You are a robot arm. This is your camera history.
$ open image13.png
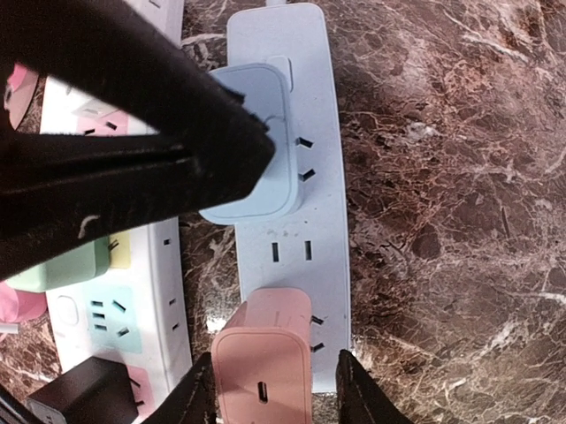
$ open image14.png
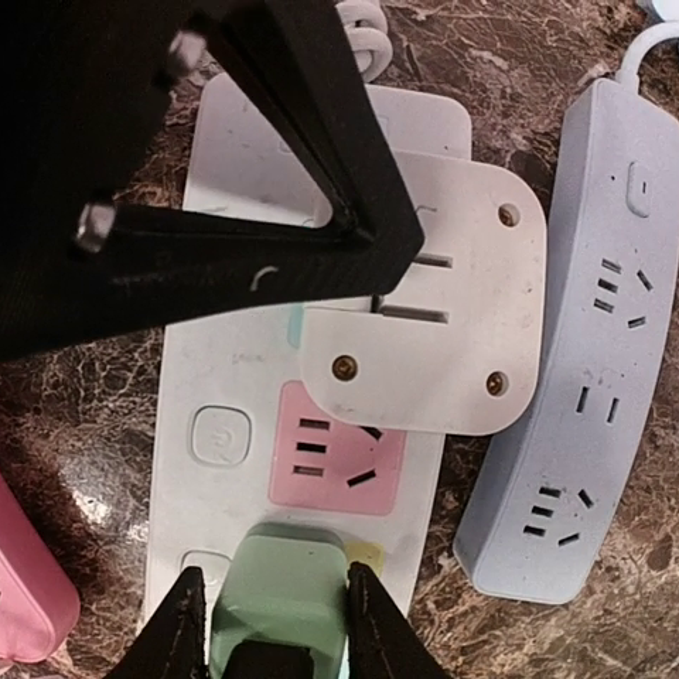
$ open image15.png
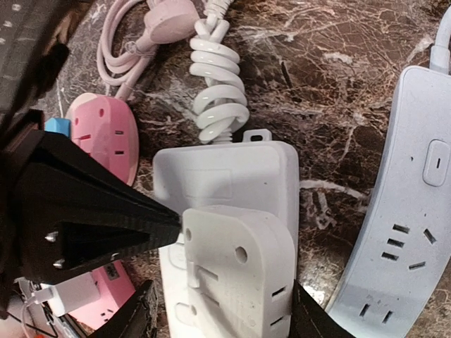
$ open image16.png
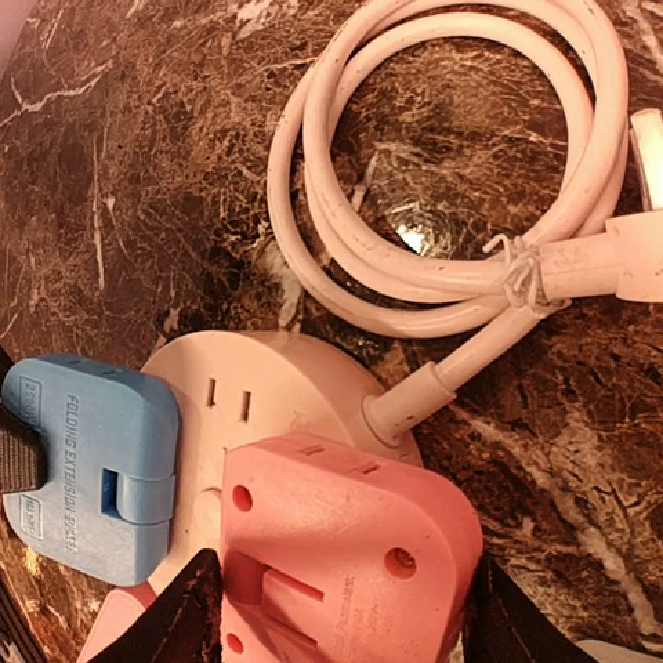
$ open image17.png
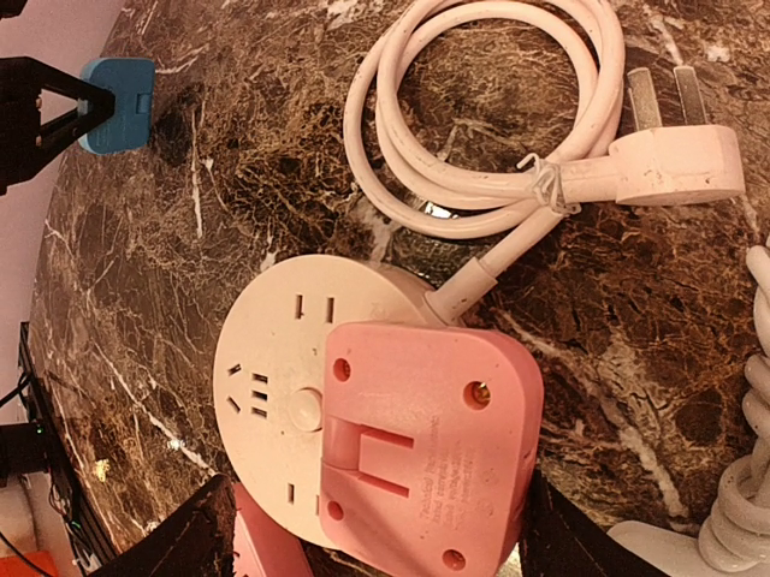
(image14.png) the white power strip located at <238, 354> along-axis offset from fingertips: 48 millimeters.
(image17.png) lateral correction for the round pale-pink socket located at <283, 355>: Left.
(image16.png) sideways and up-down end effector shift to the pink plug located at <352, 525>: Right by 2 millimeters, up by 24 millimeters.
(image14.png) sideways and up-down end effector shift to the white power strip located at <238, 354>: Left by 10 millimeters, up by 31 millimeters.
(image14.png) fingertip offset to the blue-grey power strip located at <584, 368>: Right by 90 millimeters, up by 28 millimeters, forward by 44 millimeters.
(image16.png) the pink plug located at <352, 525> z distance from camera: 77 millimeters.
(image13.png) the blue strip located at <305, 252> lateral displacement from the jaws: Right by 11 millimeters.
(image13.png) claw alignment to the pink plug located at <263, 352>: Left by 3 millimeters, up by 22 millimeters.
